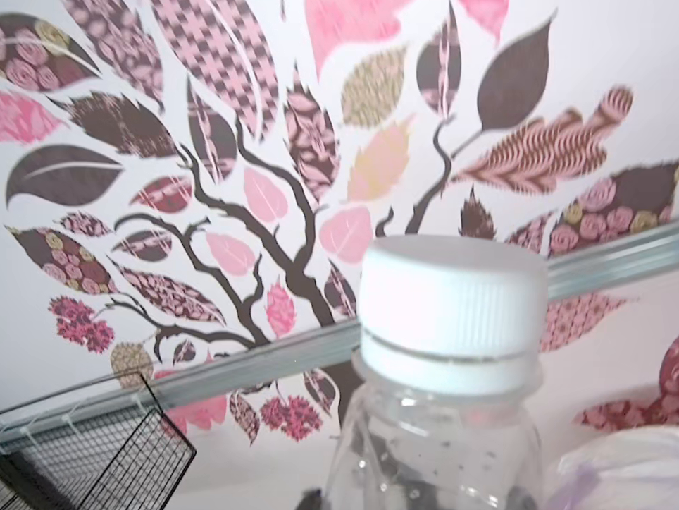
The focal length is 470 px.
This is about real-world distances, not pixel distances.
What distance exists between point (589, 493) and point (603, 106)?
316 mm

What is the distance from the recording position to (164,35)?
1.442 ft

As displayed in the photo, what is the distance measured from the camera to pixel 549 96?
36.5 cm

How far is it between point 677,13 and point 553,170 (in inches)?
5.53

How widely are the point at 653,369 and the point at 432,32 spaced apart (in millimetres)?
403

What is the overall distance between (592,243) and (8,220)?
2.091 feet

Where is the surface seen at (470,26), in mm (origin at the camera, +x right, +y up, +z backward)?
(105, 169, -358)

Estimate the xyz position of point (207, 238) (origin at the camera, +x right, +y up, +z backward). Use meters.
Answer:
(-0.137, 0.017, -0.542)

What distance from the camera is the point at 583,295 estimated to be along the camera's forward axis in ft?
1.48

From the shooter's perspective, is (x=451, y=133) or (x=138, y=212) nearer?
(x=451, y=133)

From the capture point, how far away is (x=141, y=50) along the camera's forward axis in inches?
17.84

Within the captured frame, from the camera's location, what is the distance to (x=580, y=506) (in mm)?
396

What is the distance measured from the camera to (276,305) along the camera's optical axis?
56.6cm

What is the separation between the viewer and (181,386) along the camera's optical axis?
24.61 inches

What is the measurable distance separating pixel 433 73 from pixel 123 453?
662mm

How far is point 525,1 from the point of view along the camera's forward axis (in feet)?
1.11

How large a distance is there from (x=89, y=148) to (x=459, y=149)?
1.219ft

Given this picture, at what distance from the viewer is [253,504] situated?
77.6 centimetres

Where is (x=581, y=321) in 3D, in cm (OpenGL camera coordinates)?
(25.6, -6.5, -46.6)

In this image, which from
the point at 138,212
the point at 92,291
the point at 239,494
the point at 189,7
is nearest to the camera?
the point at 189,7

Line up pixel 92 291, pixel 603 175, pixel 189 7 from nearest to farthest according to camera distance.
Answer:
pixel 603 175 → pixel 189 7 → pixel 92 291

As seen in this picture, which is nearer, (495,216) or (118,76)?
(495,216)
